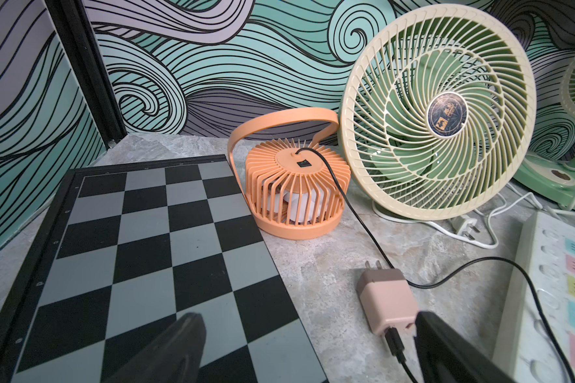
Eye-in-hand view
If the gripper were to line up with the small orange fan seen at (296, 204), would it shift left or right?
Left, as far as I can tell.

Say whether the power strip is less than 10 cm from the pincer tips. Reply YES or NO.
NO

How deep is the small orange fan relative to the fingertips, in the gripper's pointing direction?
Close to 13.7 cm.

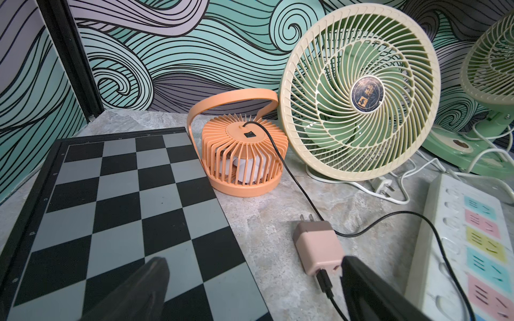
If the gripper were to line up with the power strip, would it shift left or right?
Right, as far as I can tell.

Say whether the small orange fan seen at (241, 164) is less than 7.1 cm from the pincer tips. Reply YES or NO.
NO

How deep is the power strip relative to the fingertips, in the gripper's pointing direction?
Close to 12.7 cm.

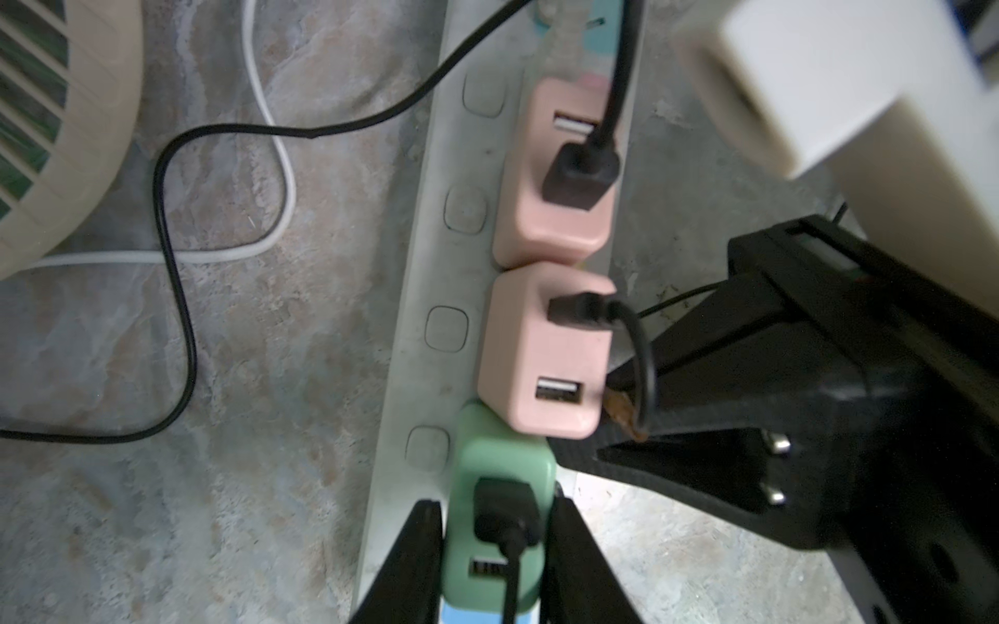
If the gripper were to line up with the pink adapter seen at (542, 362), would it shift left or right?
Right, as far as I can tell.

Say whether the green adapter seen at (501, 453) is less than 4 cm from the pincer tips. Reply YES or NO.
YES

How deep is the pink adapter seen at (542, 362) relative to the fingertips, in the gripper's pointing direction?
Close to 1.2 cm.

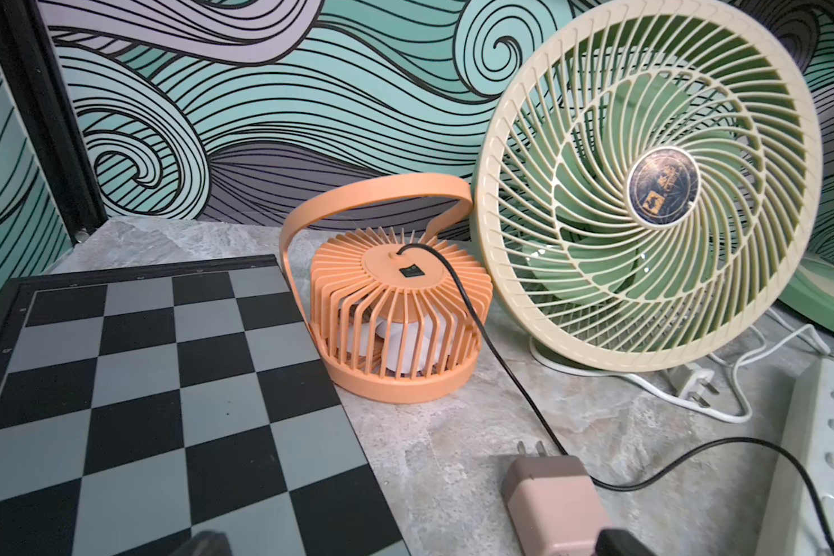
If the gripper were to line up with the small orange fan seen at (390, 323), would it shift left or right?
Left, as far as I can tell.

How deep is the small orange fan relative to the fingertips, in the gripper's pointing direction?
Close to 13.4 cm.

